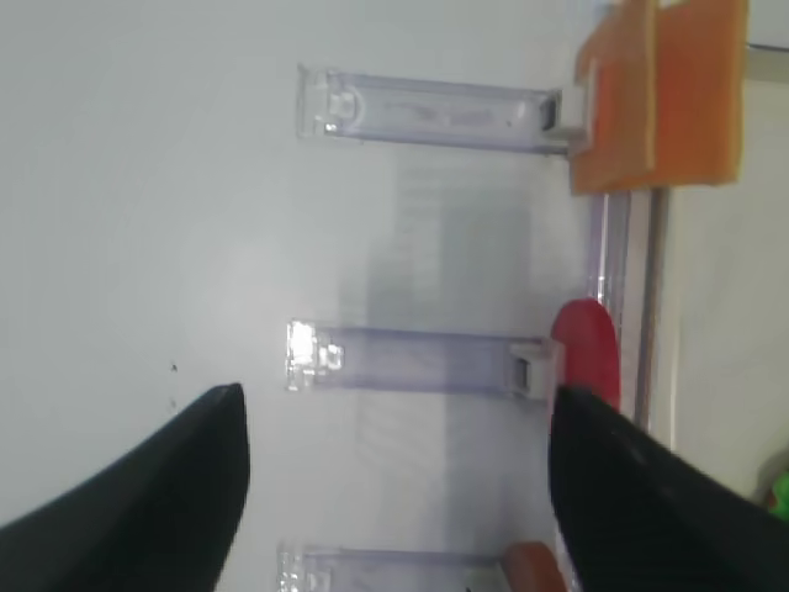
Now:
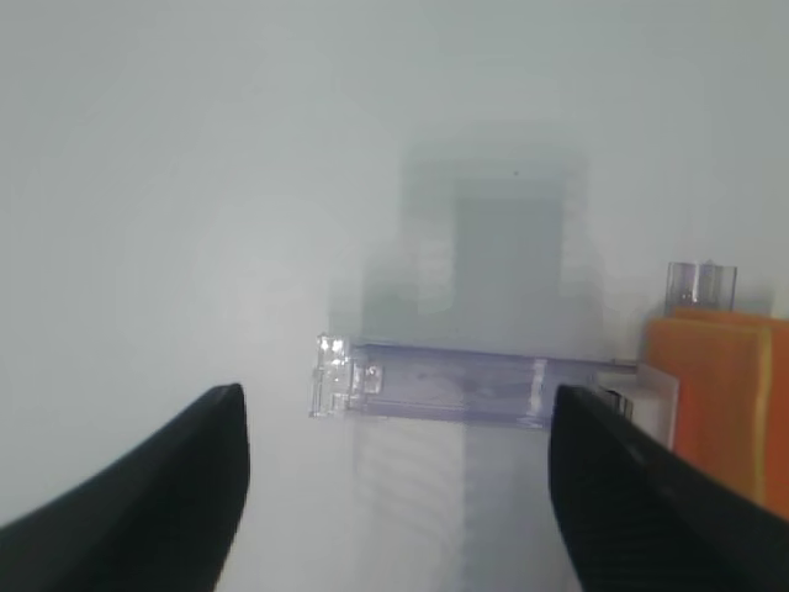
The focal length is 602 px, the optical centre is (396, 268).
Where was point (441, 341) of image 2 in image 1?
[412, 74]
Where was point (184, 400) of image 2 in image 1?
[188, 124]
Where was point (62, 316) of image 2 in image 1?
[78, 47]
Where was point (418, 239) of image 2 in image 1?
out of view
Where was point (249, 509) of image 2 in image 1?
[248, 221]
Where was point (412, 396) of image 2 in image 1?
[387, 123]
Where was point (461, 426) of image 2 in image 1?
[430, 150]
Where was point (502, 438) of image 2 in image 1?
[464, 160]
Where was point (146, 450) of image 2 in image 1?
on the gripper
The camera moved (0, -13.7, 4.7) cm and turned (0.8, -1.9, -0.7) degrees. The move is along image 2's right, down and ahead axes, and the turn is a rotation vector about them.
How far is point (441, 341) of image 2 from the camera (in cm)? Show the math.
Match in image 1: (412, 74)
Lens distortion: small
Corrected for the turn = (412, 74) rotated by (-0.8, 1.9, 0.7) degrees = (434, 83)
Shift in y = 83 - 341 = -258 px
Pixels from centre = 83 - 268 = -185 px
Depth = (focal length * move down - pixels from centre * move ahead) / shift = (602 * (-13.7) - (-185) * 4.7) / (-258) = (-8247.4 - (-869.5)) / (-258) = -7377.9 / (-258) = 28.6 cm
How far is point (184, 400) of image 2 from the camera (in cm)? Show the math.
Match in image 1: (188, 124)
Lens distortion: small
Corrected for the turn = (188, 124) rotated by (-0.8, 1.9, 0.7) degrees = (212, 132)
Shift in y = 132 - 400 = -268 px
Pixels from centre = 132 - 268 = -136 px
Depth = (focal length * move down - pixels from centre * move ahead) / shift = (602 * (-13.7) - (-136) * 4.7) / (-268) = (-8247.4 - (-639.2)) / (-268) = -7608.2 / (-268) = 28.4 cm
